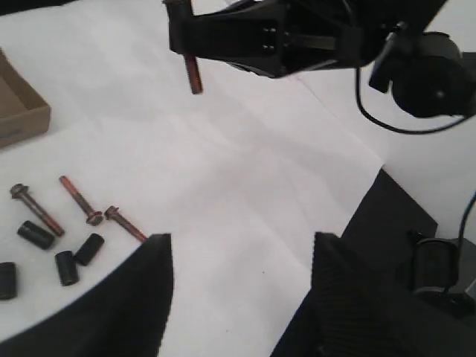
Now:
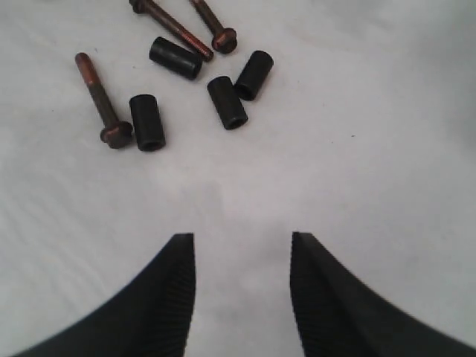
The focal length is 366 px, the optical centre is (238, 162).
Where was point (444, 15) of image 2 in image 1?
[223, 211]
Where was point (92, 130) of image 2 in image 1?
out of view
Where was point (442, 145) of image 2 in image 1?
[204, 298]
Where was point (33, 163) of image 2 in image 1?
out of view
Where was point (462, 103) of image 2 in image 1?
[222, 270]
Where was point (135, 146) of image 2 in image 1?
out of view
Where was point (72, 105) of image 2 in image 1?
out of view
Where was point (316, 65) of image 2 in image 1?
[135, 241]
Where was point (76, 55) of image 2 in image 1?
out of view
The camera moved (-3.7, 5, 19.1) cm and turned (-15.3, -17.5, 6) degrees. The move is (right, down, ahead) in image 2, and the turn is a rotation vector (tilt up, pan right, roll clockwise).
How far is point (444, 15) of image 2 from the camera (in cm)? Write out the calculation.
Match in image 1: (223, 211)
Lens distortion: small
Without the rotation = (223, 211) rotated by (15.3, 17.5, -6) degrees = (338, 107)
Parallax in x = 338 - 444 = -106 px
Pixels from centre = 338 - 238 = 100 px
Depth = (focal length × move right - pixels from centre × move ahead) / parallax = (366 × (-3.7) - 100 × 19.1) / (-106) = (-1354.2 - 1910) / (-106) = -3264.2 / (-106) = 30.8 cm
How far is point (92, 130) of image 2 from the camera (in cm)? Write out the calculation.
Match in image 1: out of view, so can't triangulate
Estimated depth ≈ 22.8 cm
